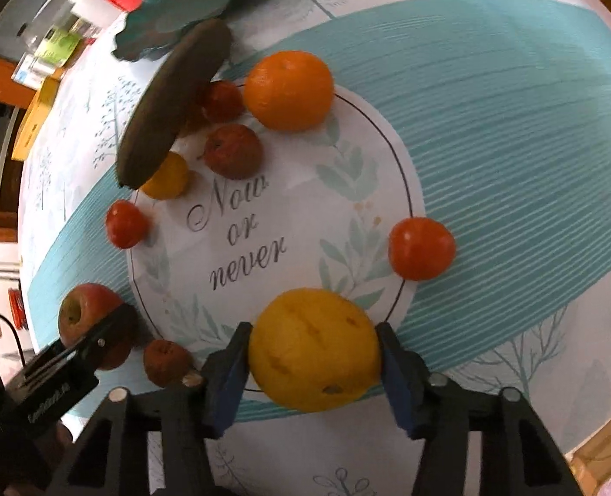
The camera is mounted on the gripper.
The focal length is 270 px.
shallower of pixel [409, 249] and pixel [104, 278]: pixel [409, 249]
pixel [240, 252] camera distance (inches): 5.7
range to pixel [178, 348] (inches): 5.7
depth of pixel [436, 118] (inches): 4.7
viewer distance to pixel [363, 330] (inches): 3.7
depth at pixel [498, 341] (inches): 4.2
